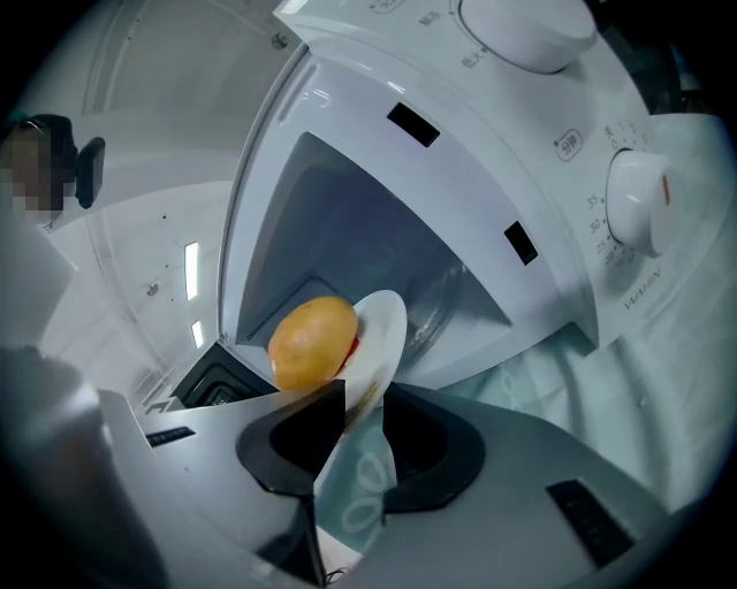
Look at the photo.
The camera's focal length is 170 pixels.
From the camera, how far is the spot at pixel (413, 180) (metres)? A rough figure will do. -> Around 0.07 m.
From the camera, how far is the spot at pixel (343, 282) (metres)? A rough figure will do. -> Around 0.42 m.
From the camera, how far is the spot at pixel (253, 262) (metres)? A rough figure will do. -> Around 0.13 m.
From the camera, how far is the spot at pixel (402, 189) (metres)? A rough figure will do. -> Around 0.08 m.
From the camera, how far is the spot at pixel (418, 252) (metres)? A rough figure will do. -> Around 0.33 m.
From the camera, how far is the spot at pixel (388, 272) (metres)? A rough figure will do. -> Around 0.37 m.
